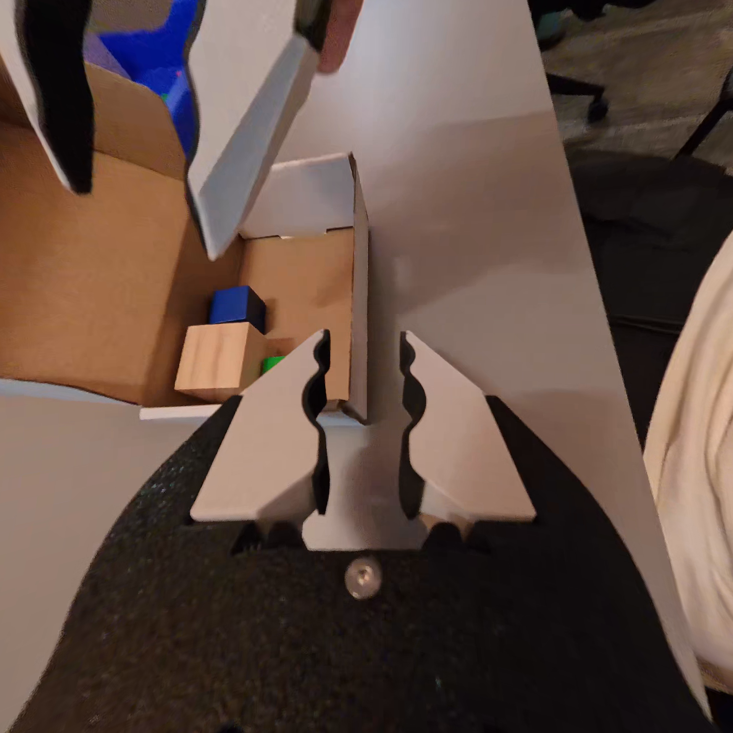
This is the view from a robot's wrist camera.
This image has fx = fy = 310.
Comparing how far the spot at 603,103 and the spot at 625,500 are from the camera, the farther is the spot at 603,103.
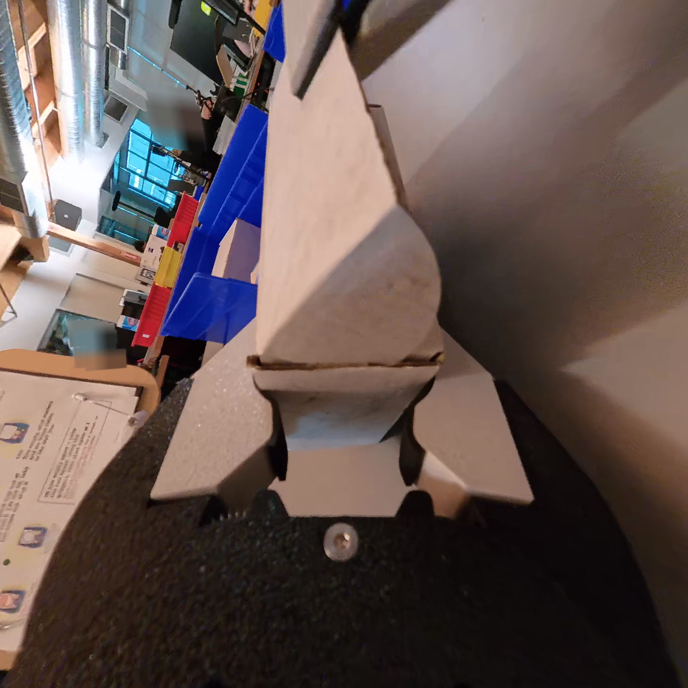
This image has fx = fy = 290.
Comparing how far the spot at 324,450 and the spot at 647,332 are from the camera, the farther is the spot at 324,450.
